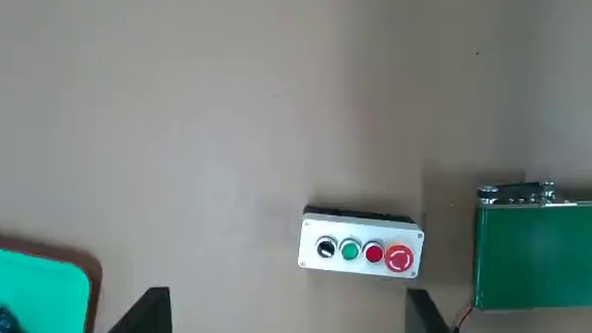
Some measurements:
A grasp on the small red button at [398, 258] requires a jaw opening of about 37 millimeters.
